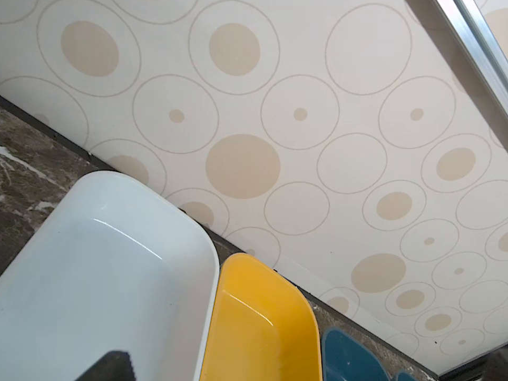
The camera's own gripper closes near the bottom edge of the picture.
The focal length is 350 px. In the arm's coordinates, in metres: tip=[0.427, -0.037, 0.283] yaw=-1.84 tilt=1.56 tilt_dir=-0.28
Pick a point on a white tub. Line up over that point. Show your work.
White tub: at (67, 293)
Going straight down, the gripper lands: below the picture
Offset right in the picture ≈ -0.033 m
Offset up in the picture ≈ 0.173 m
Picture right, in the arm's axes = (cos(yaw), sin(yaw)) = (cos(-1.84), sin(-1.84)) = (-0.266, -0.964)
Picture up, in the arm's axes = (-sin(yaw), cos(yaw)) = (0.964, -0.266)
Move = offset right * picture right + offset up * picture up = -0.033 * (-0.266, -0.964) + 0.173 * (0.964, -0.266) = (0.176, -0.014) m
Goal = tip + move = (0.427, -0.037) + (0.176, -0.014) = (0.603, -0.051) m
Distance to move = sqrt(0.176^2 + (-0.014)^2) = 0.177 m
Lined up before moving (within 0.02 m)? 0.177 >= 0.02, so no
